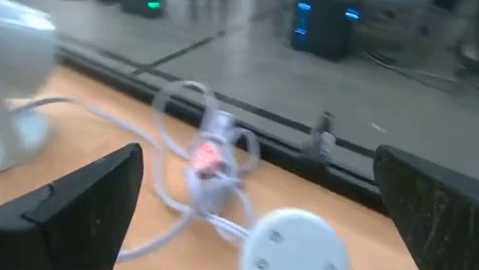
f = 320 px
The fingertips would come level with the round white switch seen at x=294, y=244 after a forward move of 0.07 m.
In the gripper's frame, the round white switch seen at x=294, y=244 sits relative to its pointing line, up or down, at 0.10 m down.
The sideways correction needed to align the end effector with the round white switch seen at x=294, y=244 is 0.04 m right.
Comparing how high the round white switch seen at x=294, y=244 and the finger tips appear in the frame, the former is lower.
